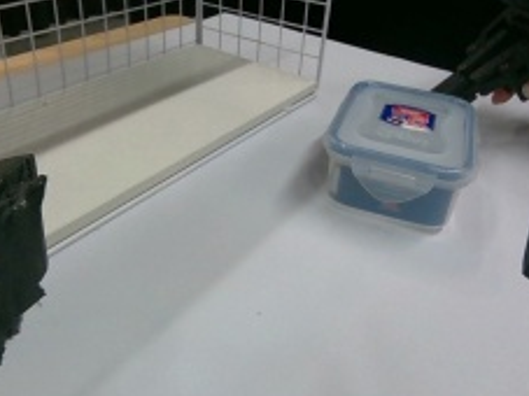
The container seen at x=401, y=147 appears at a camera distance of 32.6cm.
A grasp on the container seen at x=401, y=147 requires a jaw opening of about 9.3cm.
